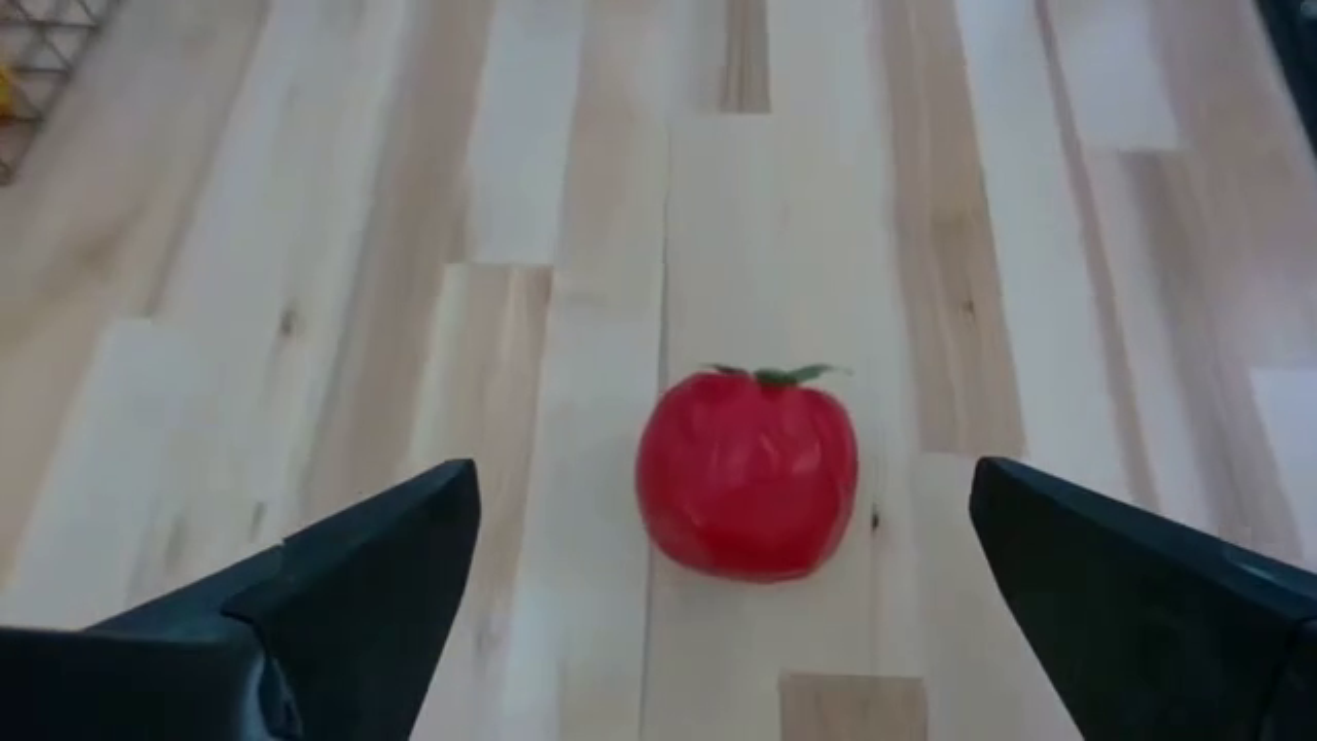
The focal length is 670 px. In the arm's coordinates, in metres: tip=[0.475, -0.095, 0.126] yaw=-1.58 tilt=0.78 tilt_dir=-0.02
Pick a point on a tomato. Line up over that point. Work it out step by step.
Tomato: at (748, 466)
Spot straight below the gripper: (700, 572)
Error right in the picture ~ 0.012 m
Error up in the picture ~ 0.023 m
Picture right, in the arm's axes = (cos(yaw), sin(yaw)) = (cos(-1.58), sin(-1.58)) = (-0.009, -1.000)
Picture up, in the arm's axes = (-sin(yaw), cos(yaw)) = (1.000, -0.009)
Move = error right * picture right + error up * picture up = 0.012 * (-0.009, -1.000) + 0.023 * (1.000, -0.009) = (0.023, -0.012) m
Target = tip + move = (0.475, -0.095) + (0.023, -0.012) = (0.498, -0.107) m
Distance to move = sqrt(0.023**2 + (-0.012)**2) = 0.026 m
Already lined up (within 0.02 m)? 0.026 >= 0.02, so no
